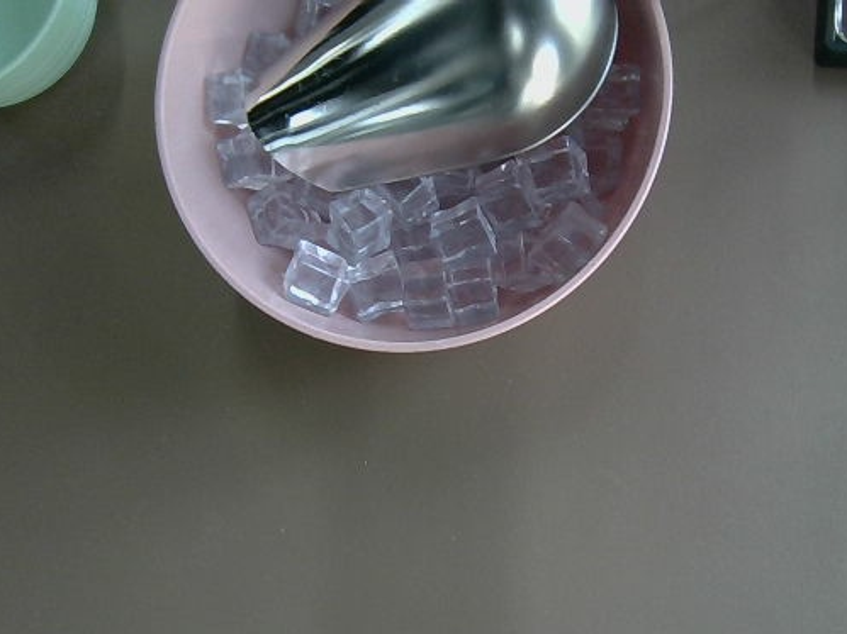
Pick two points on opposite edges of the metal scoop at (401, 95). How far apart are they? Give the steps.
Actual size ≈ 14.4 cm
Edge pixels: (255, 95), (593, 95)
Size in pixels = 593 - 255 = 338 px
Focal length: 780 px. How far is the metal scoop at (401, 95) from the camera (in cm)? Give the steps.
Distance from the camera = focal length · actual size / size in pixels = 780 · 14.4 / 338 = 33.2 cm
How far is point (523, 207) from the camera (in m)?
0.34
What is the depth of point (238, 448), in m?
0.40
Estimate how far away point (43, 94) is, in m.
0.42
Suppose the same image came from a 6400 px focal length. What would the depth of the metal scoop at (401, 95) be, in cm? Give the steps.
Distance from the camera = focal length · actual size / size in pixels = 6400 · 14.4 / 338 = 272.7 cm
